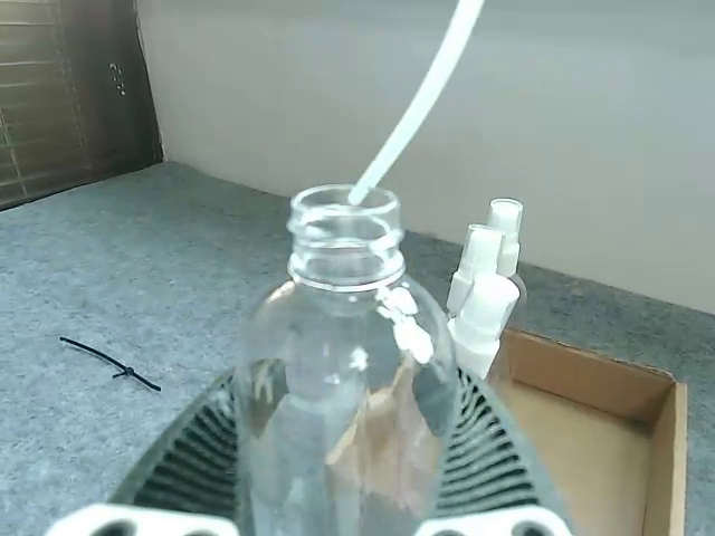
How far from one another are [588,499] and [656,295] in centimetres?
24.1

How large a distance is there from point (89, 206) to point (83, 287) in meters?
0.205

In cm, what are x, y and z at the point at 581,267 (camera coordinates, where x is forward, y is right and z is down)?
(47.5, 19.9, -0.1)

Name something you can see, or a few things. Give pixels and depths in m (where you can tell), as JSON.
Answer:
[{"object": "box", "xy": [609, 429], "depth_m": 0.317}, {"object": "clear bottle", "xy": [344, 424]}]

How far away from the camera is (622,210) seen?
0.435 meters

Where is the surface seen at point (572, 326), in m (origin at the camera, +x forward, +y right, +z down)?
(0.411, 0.165, 0.047)

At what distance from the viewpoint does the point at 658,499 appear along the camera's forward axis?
0.819ft

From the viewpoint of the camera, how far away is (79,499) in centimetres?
27.4

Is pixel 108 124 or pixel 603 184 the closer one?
pixel 603 184

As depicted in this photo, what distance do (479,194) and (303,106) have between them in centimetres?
23.1

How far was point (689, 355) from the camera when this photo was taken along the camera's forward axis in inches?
14.95

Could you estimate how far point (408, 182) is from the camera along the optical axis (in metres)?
0.543

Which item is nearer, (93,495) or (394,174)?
(93,495)

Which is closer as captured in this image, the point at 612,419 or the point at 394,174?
the point at 612,419

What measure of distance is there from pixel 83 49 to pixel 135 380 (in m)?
0.493

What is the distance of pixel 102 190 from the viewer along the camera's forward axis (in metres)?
0.667

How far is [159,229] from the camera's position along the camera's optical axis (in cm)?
56.5

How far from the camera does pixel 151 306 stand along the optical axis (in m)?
0.435
